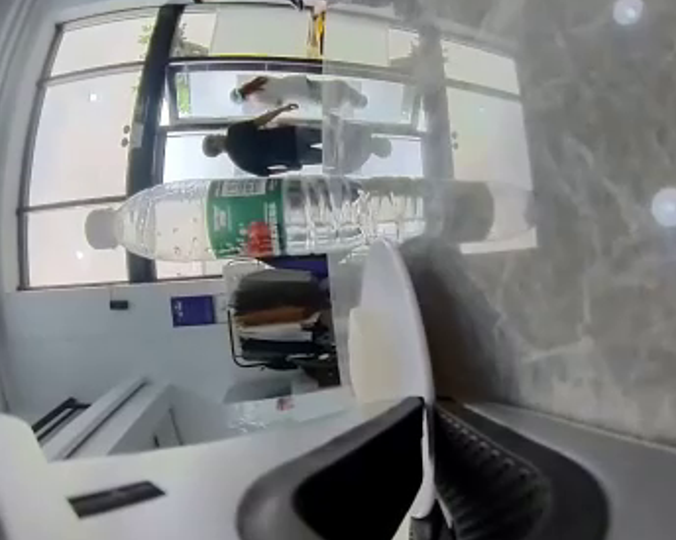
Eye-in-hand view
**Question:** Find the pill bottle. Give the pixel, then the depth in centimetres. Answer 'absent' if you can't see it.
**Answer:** absent

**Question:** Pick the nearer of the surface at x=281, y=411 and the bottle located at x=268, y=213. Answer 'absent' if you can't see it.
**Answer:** bottle located at x=268, y=213

